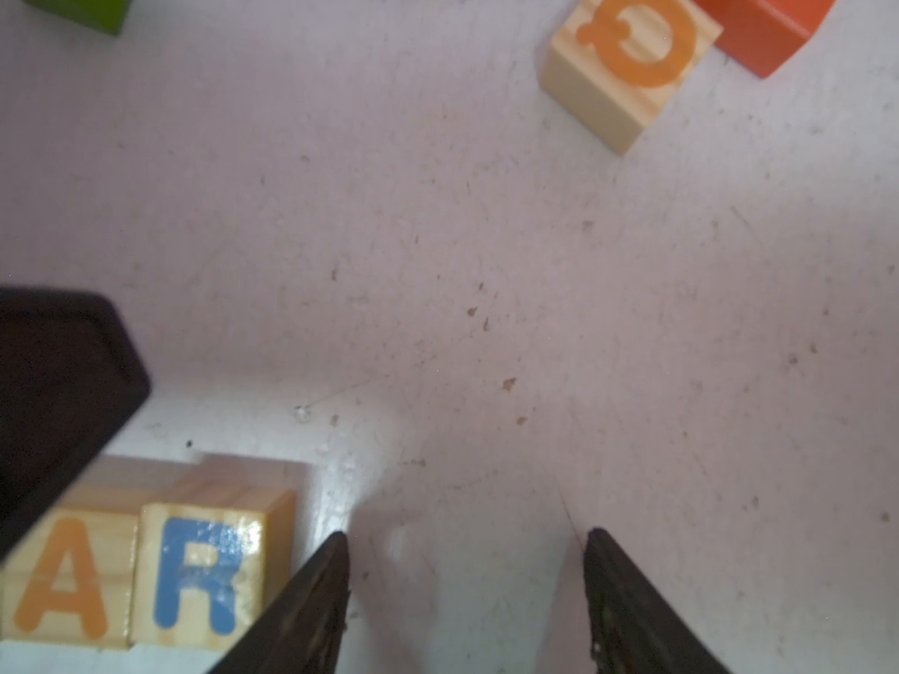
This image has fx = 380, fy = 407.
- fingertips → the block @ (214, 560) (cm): 6
